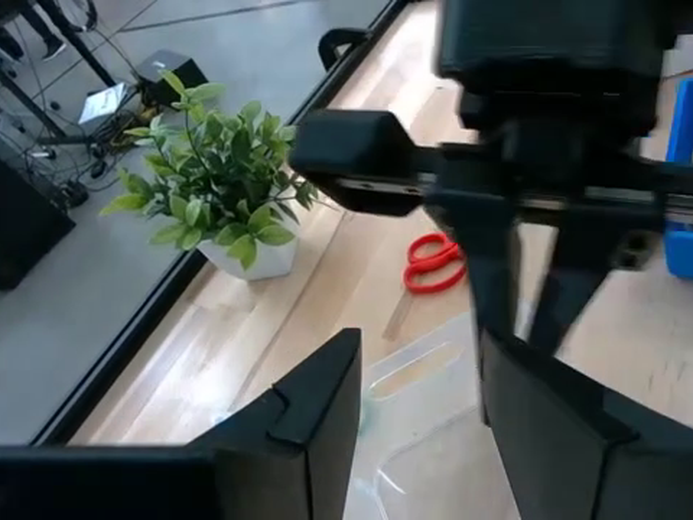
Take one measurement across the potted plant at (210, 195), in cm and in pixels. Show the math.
True span: about 13.4 cm
Endpoints: (185, 250), (253, 101)
Span in pixels = sqrt((253 - 185)^2 + (250 - 101)^2) = 164 px
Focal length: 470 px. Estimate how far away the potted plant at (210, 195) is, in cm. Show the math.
Distance = focal length * true span / span in pixels = 470 * 13.4 / 164 = 38.4 cm
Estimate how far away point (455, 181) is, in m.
0.157
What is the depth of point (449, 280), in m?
0.361
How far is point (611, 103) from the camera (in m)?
0.136
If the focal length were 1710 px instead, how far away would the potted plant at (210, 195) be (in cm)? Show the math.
Distance = focal length * true span / span in pixels = 1710 * 13.4 / 164 = 139.7 cm
